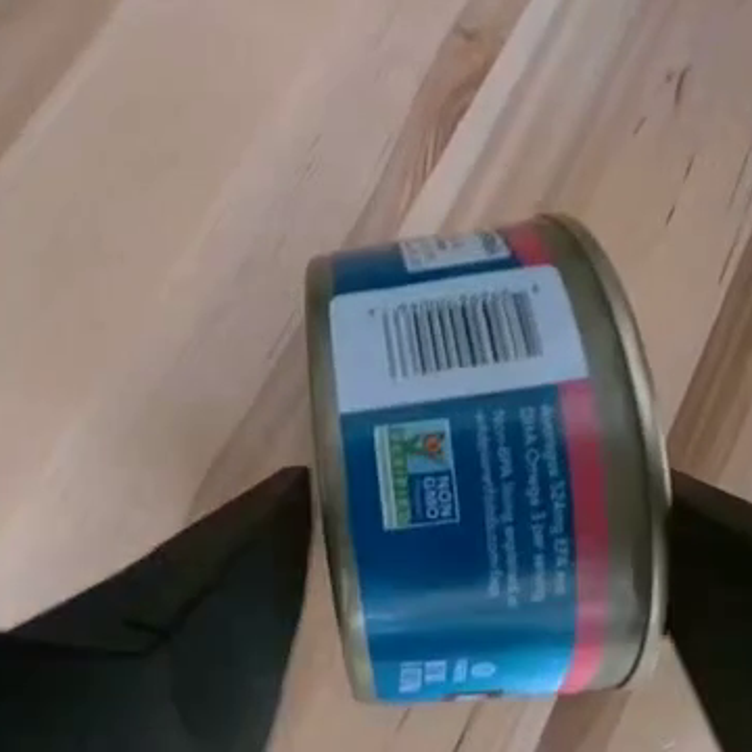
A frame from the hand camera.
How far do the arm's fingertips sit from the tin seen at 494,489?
0.024 m
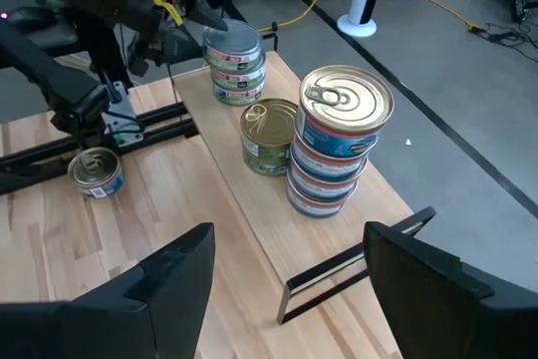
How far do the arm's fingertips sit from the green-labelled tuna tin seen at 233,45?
0.406 m
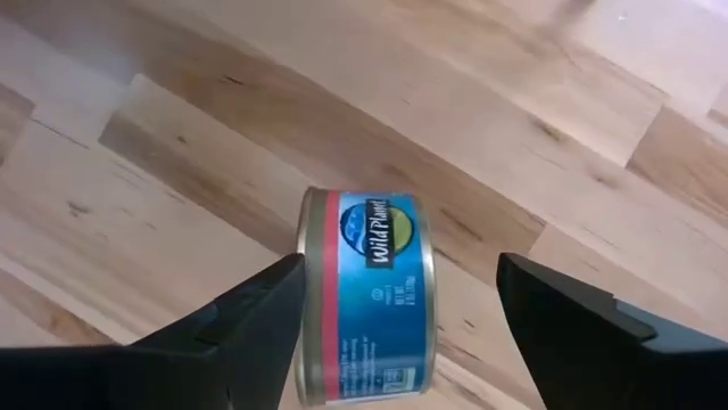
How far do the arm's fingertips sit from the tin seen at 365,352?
0.028 m
